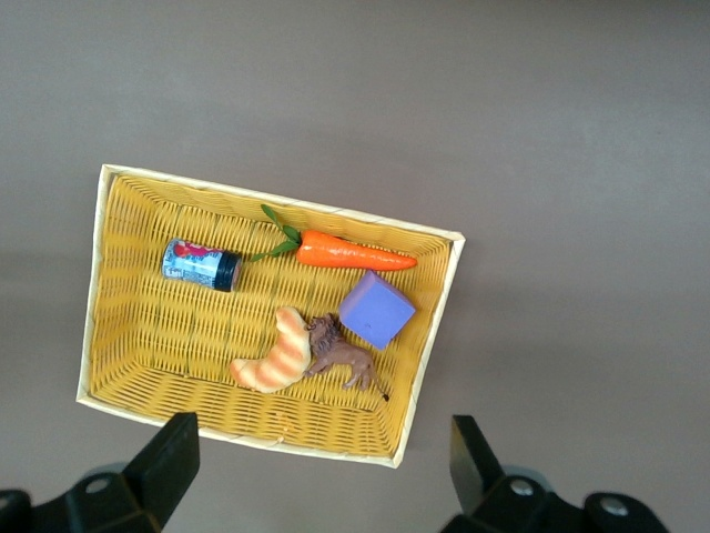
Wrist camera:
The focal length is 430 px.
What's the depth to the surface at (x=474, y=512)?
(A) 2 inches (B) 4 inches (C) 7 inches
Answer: B
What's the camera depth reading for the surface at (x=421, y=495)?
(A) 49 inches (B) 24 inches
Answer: B
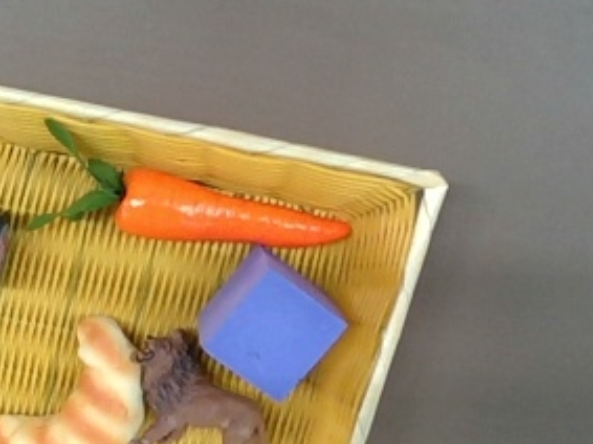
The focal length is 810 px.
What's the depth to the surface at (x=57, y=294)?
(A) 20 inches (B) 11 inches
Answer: A
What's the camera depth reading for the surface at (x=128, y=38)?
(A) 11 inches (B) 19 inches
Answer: B
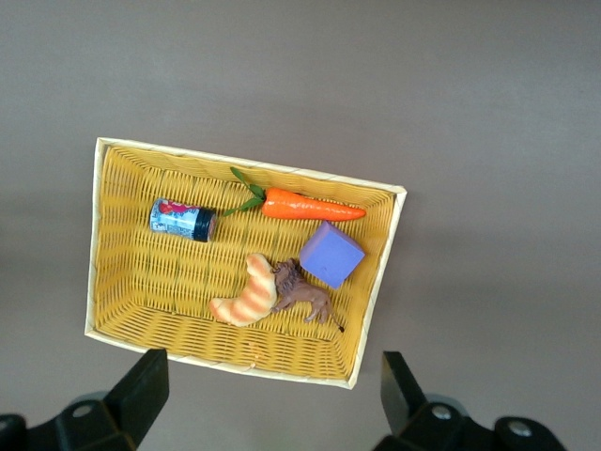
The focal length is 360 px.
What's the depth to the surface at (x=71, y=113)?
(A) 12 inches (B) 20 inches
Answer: B
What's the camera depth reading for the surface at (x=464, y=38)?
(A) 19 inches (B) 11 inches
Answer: A
